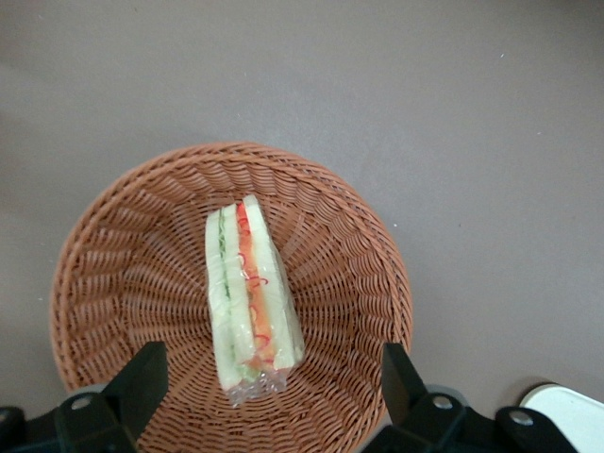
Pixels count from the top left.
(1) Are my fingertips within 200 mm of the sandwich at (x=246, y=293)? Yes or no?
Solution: yes
